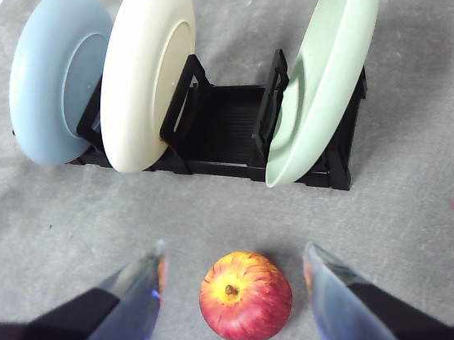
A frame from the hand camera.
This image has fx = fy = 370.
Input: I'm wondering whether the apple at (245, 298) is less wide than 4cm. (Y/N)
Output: N
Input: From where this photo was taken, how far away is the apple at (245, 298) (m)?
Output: 0.274
